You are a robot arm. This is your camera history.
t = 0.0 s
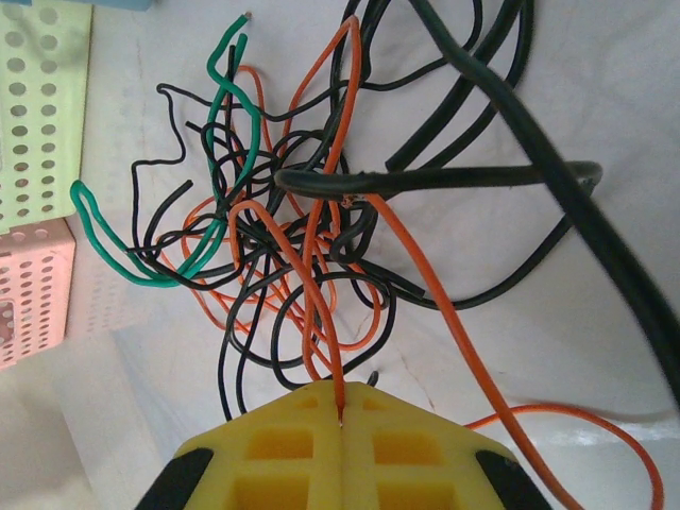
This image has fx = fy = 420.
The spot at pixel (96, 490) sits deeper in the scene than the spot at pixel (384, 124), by 46.5 cm.
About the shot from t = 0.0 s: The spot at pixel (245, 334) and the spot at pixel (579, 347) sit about 14.5 cm from each other.
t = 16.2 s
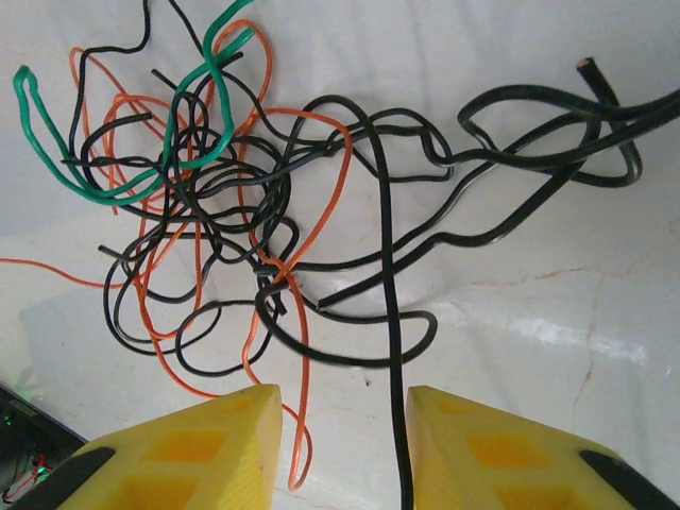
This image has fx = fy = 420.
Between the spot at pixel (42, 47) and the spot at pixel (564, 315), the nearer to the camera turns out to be the spot at pixel (564, 315).
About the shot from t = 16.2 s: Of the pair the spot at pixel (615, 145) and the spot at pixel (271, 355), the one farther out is the spot at pixel (271, 355).
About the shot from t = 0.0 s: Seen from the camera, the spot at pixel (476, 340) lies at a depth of 11.8 cm.
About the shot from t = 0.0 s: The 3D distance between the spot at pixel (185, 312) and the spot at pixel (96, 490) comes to 52.2 cm.
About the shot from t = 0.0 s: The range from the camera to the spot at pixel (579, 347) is 9.9 cm.
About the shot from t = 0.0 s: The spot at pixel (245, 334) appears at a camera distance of 20.1 cm.
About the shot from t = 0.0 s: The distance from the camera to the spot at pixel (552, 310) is 10.1 cm.
